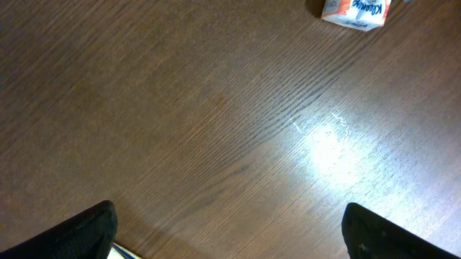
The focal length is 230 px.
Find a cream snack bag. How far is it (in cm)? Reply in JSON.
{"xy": [361, 14], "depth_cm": 20.4}
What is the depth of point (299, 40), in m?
0.231
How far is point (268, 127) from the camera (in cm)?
24.4
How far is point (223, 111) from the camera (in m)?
0.230
